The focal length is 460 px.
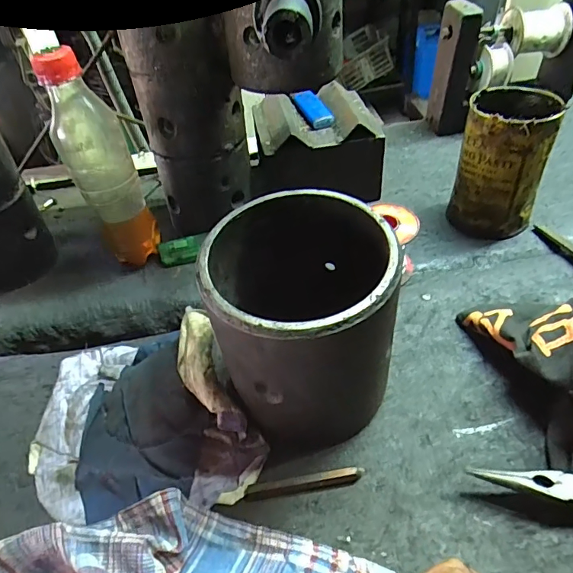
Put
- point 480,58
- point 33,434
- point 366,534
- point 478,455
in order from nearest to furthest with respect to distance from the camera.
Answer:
1. point 366,534
2. point 478,455
3. point 33,434
4. point 480,58

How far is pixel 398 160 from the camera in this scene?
554 millimetres

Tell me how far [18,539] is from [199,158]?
30.1 cm

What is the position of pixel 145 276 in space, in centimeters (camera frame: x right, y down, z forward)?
(-13.5, -1.0, 43.6)

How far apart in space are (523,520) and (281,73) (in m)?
0.330

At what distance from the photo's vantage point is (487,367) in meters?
0.336

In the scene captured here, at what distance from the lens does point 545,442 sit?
0.953 ft

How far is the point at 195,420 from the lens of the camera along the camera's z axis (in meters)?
0.316

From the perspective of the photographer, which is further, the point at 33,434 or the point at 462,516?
the point at 33,434

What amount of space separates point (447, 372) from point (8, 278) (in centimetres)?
40.2

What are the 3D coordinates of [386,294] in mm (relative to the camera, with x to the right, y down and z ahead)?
(49, 4, 223)

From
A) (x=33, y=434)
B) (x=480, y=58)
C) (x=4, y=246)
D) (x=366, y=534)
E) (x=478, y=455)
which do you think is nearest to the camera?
(x=366, y=534)

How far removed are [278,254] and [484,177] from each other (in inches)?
8.30

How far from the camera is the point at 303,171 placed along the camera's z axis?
1.504 ft

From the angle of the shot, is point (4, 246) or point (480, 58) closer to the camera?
point (4, 246)

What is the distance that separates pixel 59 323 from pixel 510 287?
0.396 meters

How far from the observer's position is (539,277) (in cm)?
39.3

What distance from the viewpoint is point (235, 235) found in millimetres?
283

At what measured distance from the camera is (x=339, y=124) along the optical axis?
18.04 inches

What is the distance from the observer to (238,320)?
0.220 meters

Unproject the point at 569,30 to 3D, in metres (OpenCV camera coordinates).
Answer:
(0.316, -0.286, 0.511)

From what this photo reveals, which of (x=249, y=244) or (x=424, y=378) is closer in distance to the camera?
(x=249, y=244)
